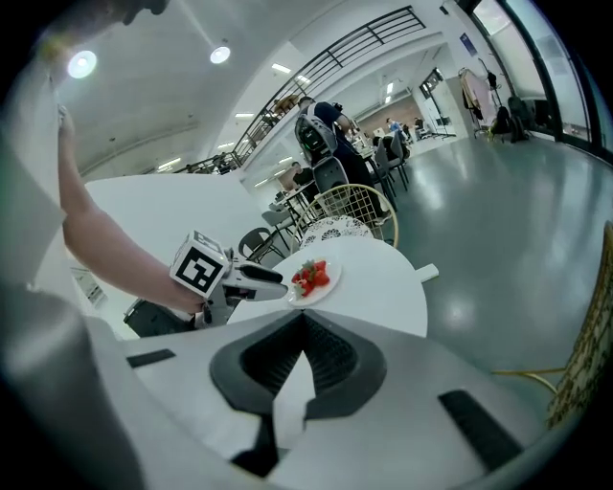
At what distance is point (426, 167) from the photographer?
6.870ft

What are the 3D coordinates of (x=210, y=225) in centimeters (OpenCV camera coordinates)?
(-208.2, -37.7, 281.0)

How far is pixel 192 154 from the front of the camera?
4.524 m

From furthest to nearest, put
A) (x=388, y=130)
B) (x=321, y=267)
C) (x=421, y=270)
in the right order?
(x=388, y=130)
(x=421, y=270)
(x=321, y=267)

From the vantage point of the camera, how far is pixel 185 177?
262.1 cm

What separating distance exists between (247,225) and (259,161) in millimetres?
3046

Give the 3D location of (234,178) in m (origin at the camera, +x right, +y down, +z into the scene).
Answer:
(-2.039, -1.822, 3.675)

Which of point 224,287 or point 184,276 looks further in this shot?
point 224,287

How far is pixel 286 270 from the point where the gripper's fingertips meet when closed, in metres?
0.359

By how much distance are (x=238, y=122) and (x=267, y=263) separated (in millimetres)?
5512

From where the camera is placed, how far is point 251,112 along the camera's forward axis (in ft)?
13.389

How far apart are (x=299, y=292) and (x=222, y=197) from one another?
3.781 m

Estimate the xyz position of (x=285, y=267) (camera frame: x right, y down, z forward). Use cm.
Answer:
(-6.9, 8.4, 48.4)

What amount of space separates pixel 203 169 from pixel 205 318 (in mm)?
6246

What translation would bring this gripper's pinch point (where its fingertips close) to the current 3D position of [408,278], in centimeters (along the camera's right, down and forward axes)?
(16.9, 0.3, 9.3)

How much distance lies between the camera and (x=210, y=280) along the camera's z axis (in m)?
0.181

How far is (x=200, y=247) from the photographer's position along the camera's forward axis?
16.9cm

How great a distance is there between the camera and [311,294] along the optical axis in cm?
29.2

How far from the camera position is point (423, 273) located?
0.796 metres

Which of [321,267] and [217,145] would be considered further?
[217,145]

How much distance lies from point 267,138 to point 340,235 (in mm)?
5210

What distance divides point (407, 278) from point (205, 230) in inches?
134.35

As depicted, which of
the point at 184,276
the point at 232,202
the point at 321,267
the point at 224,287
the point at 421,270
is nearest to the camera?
the point at 184,276

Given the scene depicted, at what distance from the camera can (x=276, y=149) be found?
456.4 cm

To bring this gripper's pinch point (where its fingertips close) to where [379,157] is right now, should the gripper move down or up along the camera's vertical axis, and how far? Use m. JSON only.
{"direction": "up", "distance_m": 1.016}

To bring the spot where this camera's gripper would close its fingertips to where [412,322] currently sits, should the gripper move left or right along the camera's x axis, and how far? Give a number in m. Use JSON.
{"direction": "right", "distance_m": 0.141}

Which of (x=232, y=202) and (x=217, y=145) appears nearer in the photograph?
(x=232, y=202)
